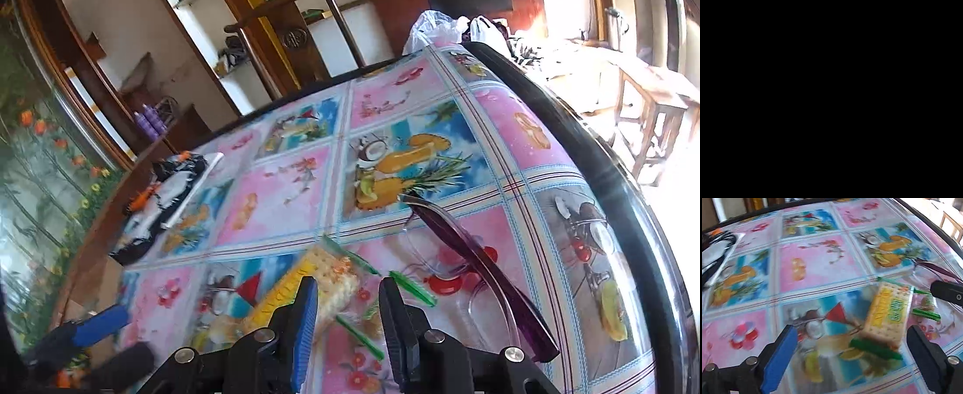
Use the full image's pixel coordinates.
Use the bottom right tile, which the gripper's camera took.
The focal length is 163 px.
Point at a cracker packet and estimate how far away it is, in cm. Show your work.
Position in the image: (887, 313)
Edges: (869, 306), (907, 319)
Size in the image = √((907 - 869)² + (319 - 306)²) = 40 px
Physical size ≈ 4.9 cm
Distance = focal length × physical size / size in the image = 163 × 4.9 / 40 = 20.0 cm
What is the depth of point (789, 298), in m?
0.217
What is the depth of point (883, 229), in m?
0.342
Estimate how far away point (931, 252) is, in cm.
28.7
